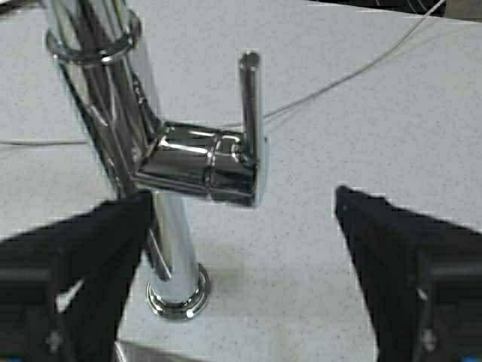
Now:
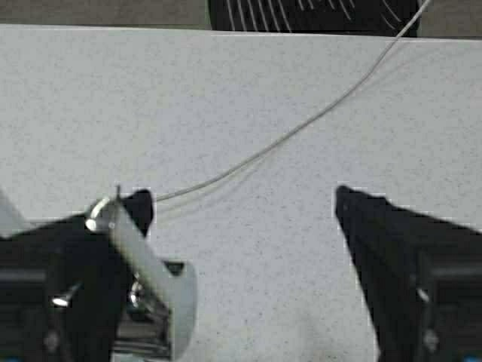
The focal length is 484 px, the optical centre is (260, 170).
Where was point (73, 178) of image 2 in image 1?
hidden
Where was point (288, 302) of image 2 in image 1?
[314, 225]
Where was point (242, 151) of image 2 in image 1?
[280, 100]
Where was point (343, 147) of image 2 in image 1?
[369, 105]
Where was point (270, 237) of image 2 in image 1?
[301, 173]
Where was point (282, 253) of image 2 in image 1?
[311, 186]
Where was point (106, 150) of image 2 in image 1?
[160, 88]
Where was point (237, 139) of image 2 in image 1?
[277, 90]
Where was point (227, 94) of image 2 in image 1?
[270, 51]
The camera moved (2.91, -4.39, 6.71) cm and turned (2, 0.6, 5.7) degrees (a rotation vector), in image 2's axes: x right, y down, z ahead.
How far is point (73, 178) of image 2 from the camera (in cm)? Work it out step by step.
Match in image 1: hidden, so can't triangulate
Depth by eye ~ 48.6 cm
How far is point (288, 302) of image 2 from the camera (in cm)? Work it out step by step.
Match in image 1: (314, 225)
Lens distortion: small
Without the rotation = (314, 225) rotated by (-2, -0.6, -5.7) degrees = (315, 237)
Parallax in y = 237 - 302 = -65 px
Pixels from centre = 237 - 170 = 67 px
Depth = (focal length * move down - pixels from centre * move ahead) / parallax = (484 * (-4.39) - 67 * 6.71) / (-65) = (-2124.76 - 449.57) / (-65) = -2574.33 / (-65) = 39.6 cm
